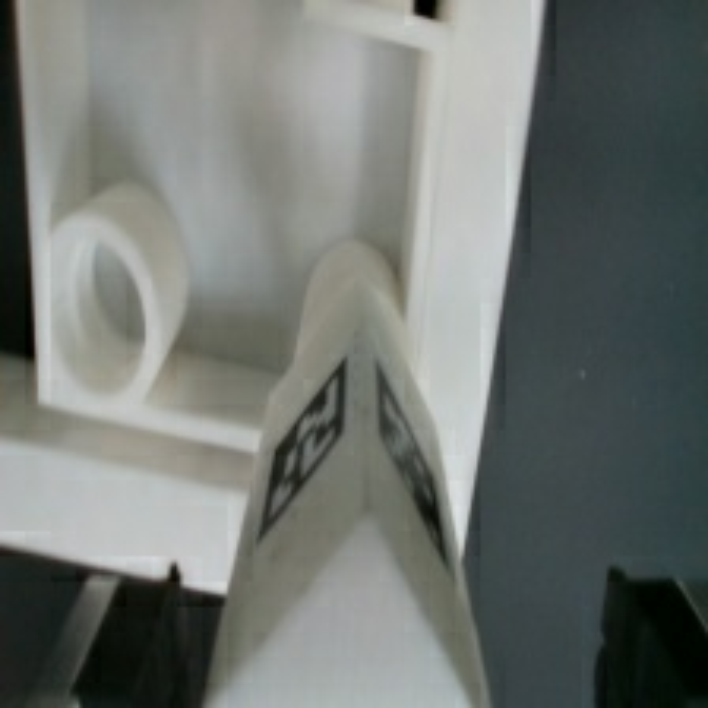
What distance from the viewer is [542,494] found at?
18.1cm

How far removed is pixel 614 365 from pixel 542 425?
1.04 inches

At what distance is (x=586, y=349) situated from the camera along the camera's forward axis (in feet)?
0.557

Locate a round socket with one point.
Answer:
(121,282)

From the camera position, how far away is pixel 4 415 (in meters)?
0.142

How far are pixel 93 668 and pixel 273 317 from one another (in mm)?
101

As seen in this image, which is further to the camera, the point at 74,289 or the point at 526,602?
the point at 526,602

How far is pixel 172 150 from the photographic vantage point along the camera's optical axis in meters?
0.151

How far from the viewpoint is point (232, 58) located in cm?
14.6

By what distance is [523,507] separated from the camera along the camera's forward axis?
0.182 m

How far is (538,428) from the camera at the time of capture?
6.91 inches

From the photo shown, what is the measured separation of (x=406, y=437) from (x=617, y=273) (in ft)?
0.346

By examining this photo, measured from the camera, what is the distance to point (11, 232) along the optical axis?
0.513 ft

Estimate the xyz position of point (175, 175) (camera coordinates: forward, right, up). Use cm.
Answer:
(15.3, -5.6, 3.0)

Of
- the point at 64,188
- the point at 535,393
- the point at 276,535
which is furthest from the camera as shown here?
the point at 535,393

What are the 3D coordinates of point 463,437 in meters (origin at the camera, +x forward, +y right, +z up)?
(0.142, 0.030, -0.014)

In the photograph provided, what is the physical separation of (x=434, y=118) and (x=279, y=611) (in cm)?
8.1

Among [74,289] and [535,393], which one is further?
[535,393]

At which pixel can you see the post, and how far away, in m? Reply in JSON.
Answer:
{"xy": [349, 475], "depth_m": 0.075}
